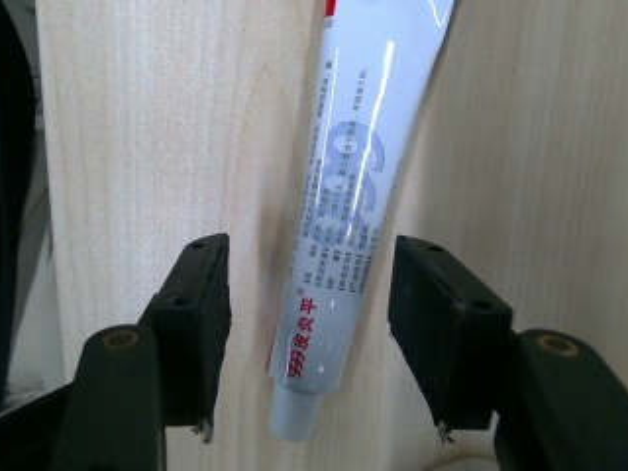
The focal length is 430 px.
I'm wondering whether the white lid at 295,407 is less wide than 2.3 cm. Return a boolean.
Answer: True
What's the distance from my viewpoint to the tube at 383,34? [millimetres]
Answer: 104 mm.
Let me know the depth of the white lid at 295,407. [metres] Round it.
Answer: 0.12 m.
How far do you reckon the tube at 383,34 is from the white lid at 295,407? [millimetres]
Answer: 103 mm.
